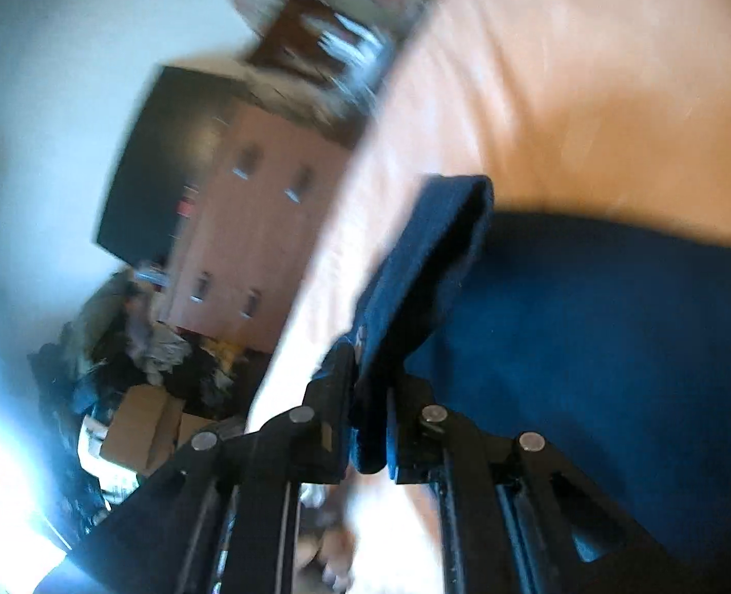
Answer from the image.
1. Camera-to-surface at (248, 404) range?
about 43.8 in
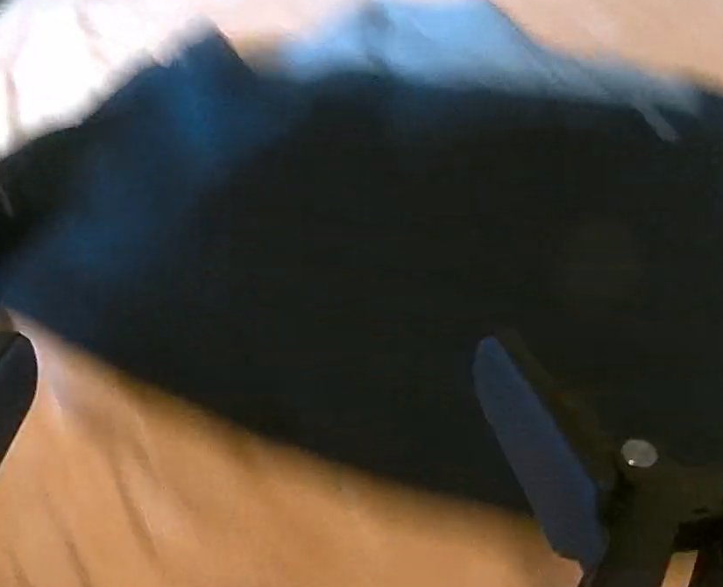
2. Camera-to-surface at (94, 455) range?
about 9.6 in
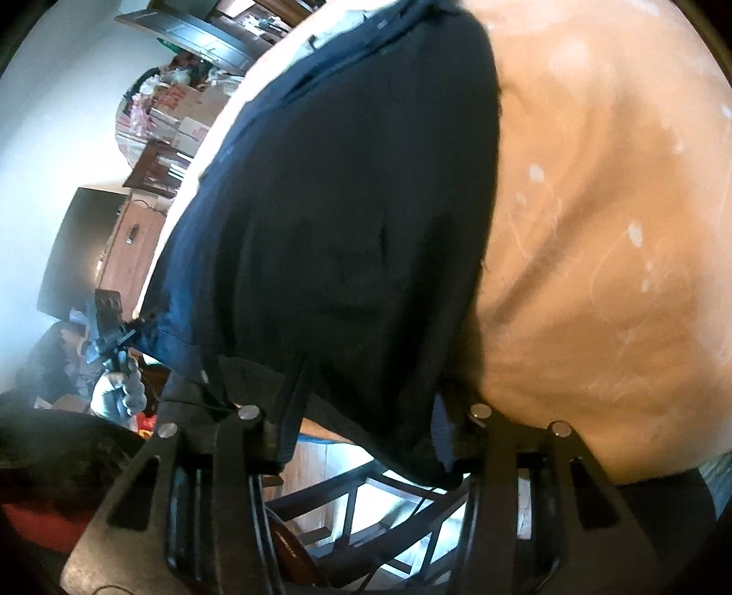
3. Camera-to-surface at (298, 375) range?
about 4.0 in
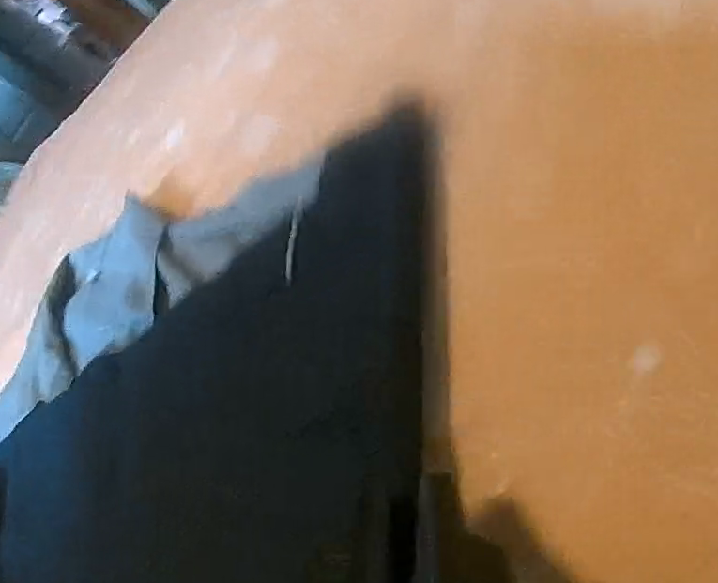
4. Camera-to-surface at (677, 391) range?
about 3.9 in
